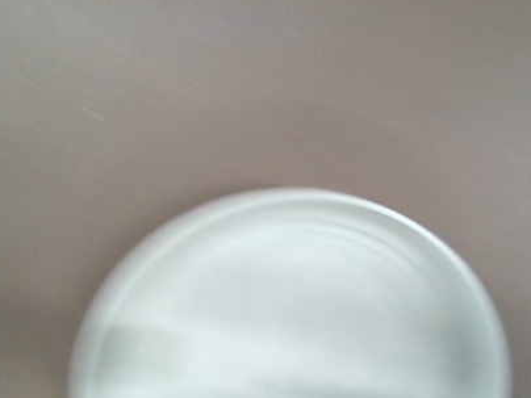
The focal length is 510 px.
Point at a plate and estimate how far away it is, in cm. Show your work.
Pixel: (284, 306)
Opposite edges: (78, 338), (506, 353)
Size in the image = √((506 − 78)² + (353 − 338)²) = 428 px
Physical size ≈ 20.5 cm
Distance from the camera = focal length × physical size ÷ size in the image = 510 × 20.5 ÷ 428 = 24.4 cm
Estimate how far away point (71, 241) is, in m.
0.237
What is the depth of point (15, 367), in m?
0.248
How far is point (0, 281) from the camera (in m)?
0.239
